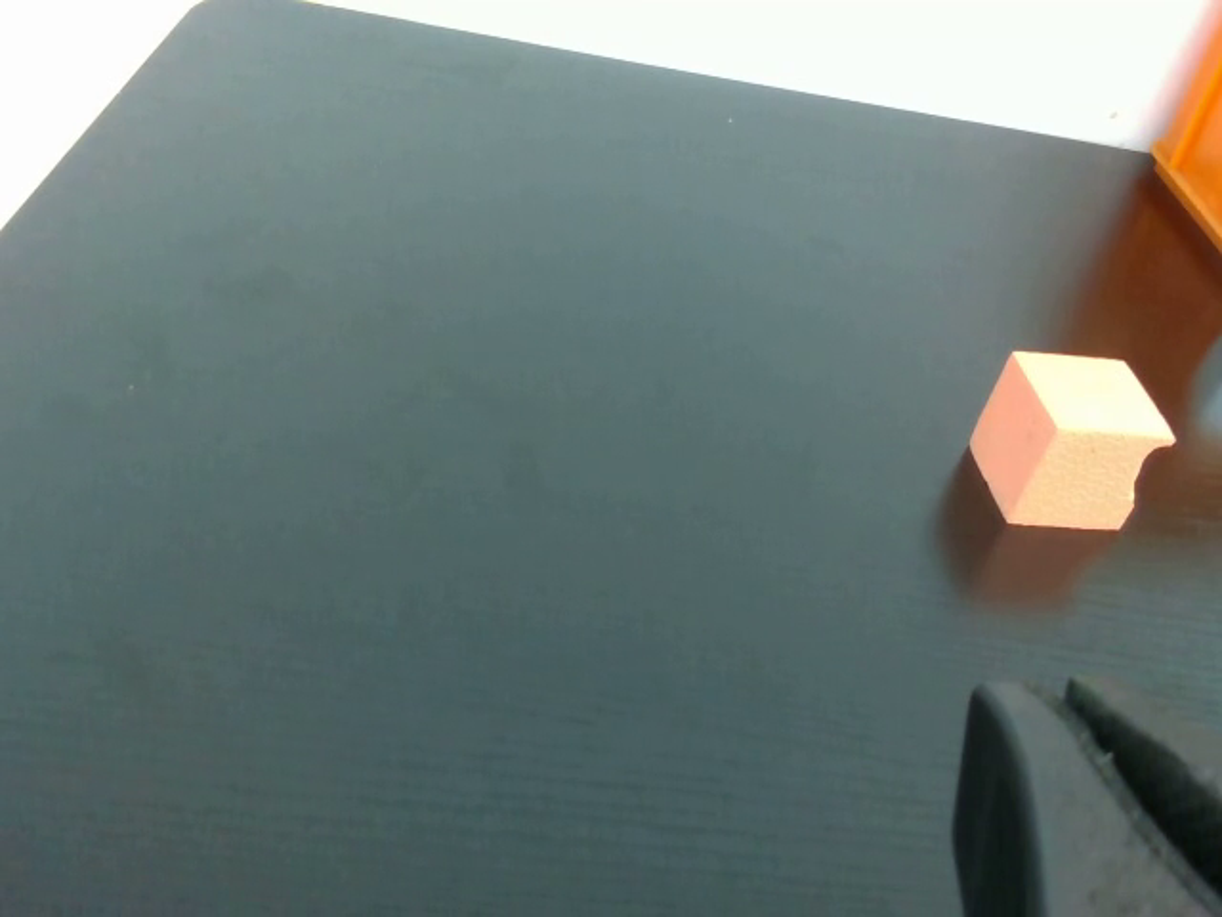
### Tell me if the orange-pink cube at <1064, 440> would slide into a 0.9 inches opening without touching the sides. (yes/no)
No

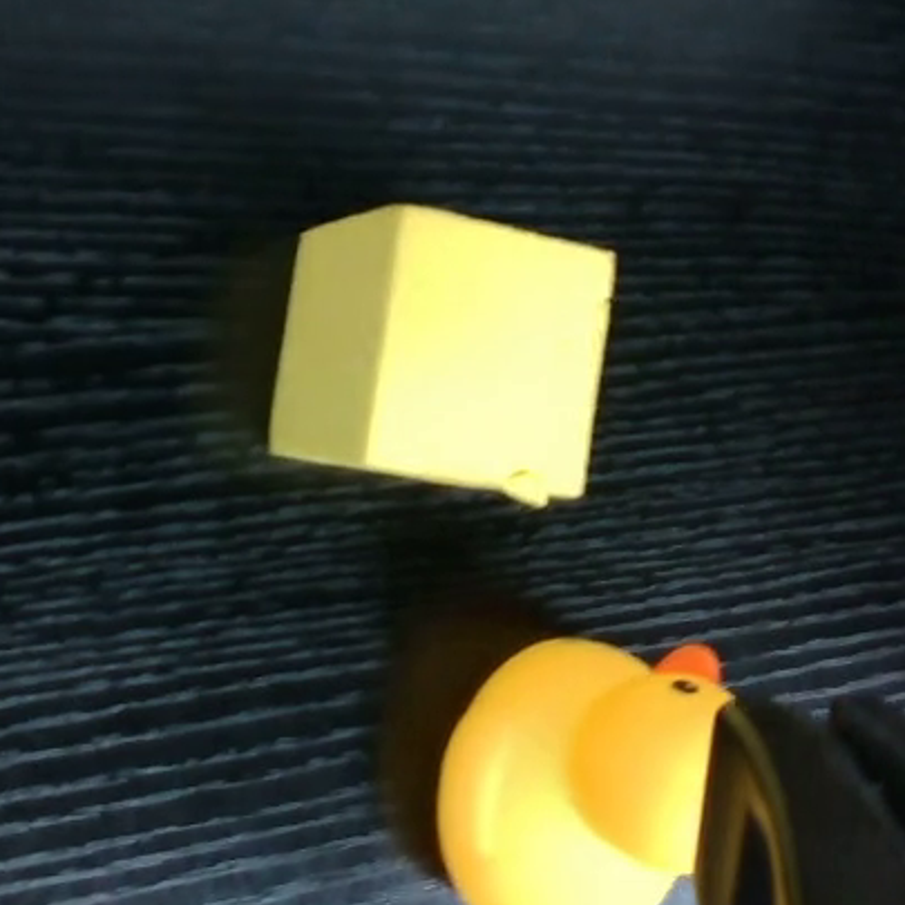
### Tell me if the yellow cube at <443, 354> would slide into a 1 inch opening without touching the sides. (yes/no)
No

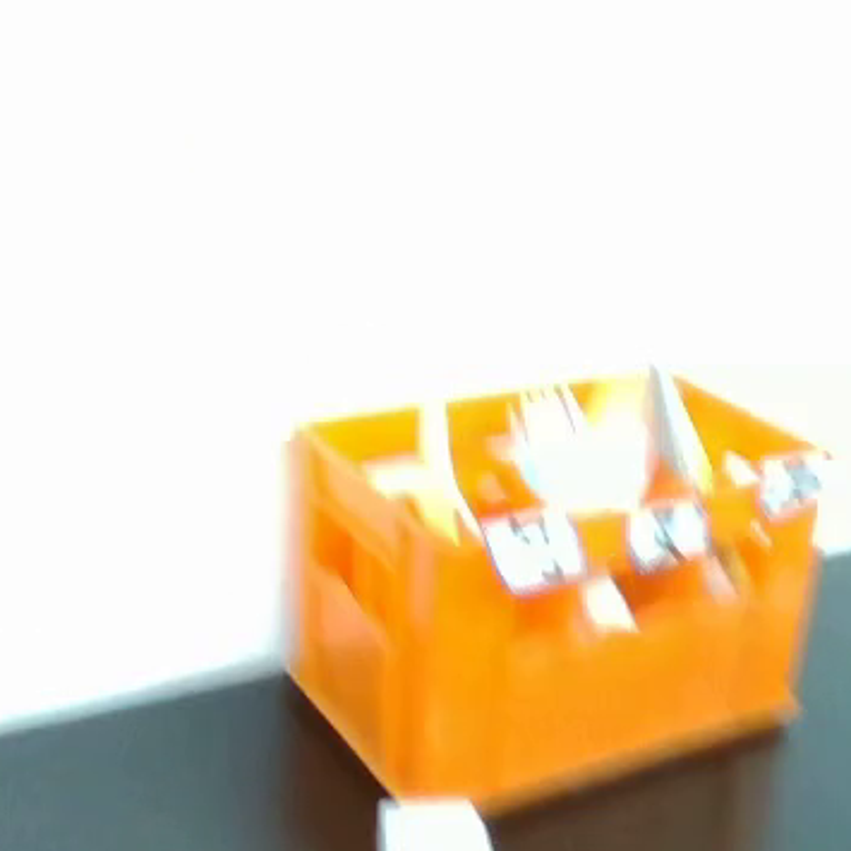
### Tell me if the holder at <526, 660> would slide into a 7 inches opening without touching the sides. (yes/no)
No

